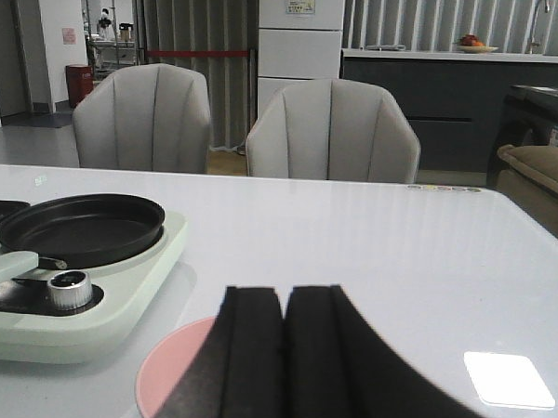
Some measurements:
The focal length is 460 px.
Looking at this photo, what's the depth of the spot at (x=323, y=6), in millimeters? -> It's about 3013 millimeters away.
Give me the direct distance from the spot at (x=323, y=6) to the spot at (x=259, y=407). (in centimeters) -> They're about 326.0 centimeters apart.
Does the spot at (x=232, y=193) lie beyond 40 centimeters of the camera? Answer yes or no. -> yes
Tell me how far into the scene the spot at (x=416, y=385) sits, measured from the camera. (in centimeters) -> Somewhere near 6.9 centimeters.
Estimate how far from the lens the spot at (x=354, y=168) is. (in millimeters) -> Close to 1334 millimeters.
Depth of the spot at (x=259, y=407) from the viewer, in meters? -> 0.069 meters from the camera.
